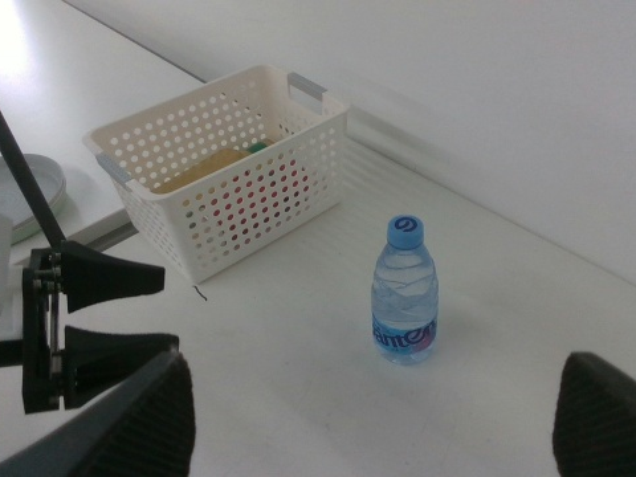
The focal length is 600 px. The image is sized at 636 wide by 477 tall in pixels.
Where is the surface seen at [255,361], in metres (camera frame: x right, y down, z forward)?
(-0.065, 0.127, 0.623)

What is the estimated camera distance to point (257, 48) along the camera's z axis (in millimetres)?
995

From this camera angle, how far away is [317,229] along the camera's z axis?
2.537ft

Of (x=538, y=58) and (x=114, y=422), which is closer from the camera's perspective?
(x=114, y=422)

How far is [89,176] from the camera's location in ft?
2.862

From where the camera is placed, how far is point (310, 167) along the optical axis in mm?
716

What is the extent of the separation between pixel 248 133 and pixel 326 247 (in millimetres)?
207

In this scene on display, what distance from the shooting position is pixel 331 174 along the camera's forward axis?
2.473ft

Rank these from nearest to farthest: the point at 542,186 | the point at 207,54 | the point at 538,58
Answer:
the point at 538,58 → the point at 542,186 → the point at 207,54

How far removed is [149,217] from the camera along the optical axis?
67.1cm

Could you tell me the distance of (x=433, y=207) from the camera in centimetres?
79.1

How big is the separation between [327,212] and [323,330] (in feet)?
0.657

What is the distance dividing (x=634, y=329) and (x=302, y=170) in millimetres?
403

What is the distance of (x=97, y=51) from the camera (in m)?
1.191

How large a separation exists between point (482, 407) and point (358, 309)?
171mm

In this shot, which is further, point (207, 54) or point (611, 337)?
point (207, 54)

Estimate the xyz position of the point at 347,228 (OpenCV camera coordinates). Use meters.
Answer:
(0.038, -0.013, 0.770)

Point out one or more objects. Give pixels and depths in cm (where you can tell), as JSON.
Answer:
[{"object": "bottle", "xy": [406, 292], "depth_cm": 52.5}, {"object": "dustbin", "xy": [224, 159]}]
